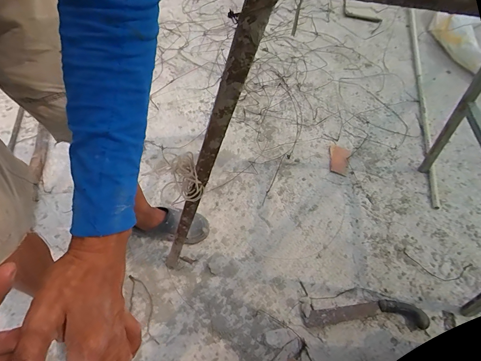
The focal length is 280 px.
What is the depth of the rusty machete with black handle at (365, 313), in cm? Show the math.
Edges: (303, 313), (426, 314)
Physical span ≈ 36.3 cm
Apparent span = sqrt((426 - 303)^2 + (314 - 313)^2) = 123 px
Depth = focal length * physical span / apparent span = 280 * 36.3 / 123 = 82.6 cm
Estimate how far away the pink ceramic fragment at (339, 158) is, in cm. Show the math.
Edges: (339, 146), (339, 174)
Physical span ≈ 12.0 cm
Apparent span = 174 - 146 = 28 px
Depth = focal length * physical span / apparent span = 280 * 12.0 / 28 = 120.0 cm
